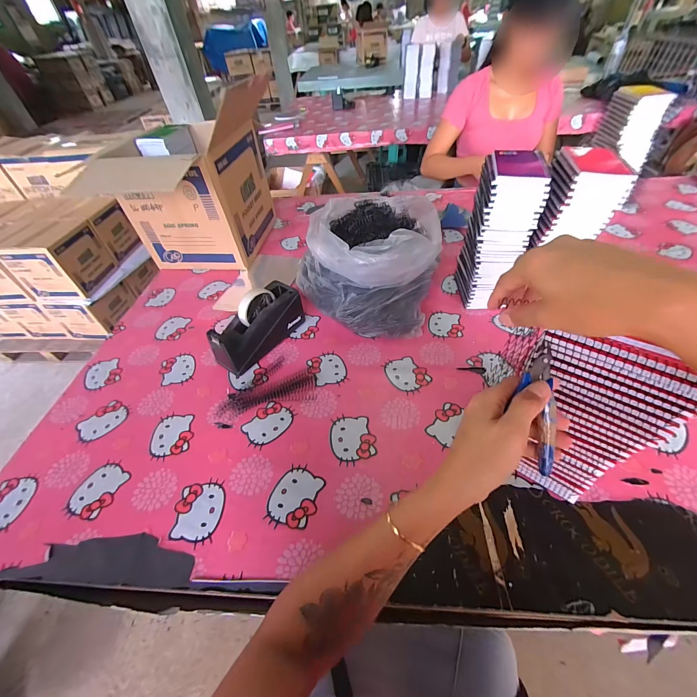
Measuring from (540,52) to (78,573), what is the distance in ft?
5.663

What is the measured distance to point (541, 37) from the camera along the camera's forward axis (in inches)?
39.28

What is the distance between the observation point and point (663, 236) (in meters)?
0.885

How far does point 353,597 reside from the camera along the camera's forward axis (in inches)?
11.09

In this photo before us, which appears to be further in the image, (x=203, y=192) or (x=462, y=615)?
(x=203, y=192)

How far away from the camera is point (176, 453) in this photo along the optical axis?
548 millimetres

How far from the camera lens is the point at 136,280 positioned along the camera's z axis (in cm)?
231.1

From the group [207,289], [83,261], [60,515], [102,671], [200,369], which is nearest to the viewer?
[60,515]

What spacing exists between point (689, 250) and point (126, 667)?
2.115 metres

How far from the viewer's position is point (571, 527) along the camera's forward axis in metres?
0.427

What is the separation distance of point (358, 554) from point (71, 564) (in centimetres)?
44.3

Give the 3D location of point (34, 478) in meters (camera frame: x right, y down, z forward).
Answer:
(-0.545, 0.225, 0.545)

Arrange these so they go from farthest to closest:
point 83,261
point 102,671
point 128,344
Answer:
point 83,261 → point 102,671 → point 128,344

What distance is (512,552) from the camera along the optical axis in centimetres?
41.2

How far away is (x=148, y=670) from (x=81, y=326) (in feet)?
6.471

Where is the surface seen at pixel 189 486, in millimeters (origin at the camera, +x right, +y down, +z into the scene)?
(-254, 220, 502)

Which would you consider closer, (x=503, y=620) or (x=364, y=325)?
(x=503, y=620)

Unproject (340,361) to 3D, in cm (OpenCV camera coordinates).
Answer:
(-1.7, 2.7, 65.8)

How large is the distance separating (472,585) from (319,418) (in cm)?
31.8

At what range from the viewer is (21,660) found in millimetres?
1045

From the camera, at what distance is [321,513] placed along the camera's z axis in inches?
18.08

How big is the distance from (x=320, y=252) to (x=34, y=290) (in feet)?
7.317
